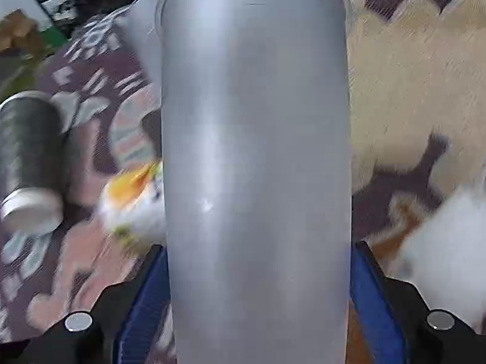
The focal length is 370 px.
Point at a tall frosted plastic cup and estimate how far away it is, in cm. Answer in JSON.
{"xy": [254, 174], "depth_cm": 10.1}
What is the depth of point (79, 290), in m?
0.287
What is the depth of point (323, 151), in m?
0.108
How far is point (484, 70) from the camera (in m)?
0.275
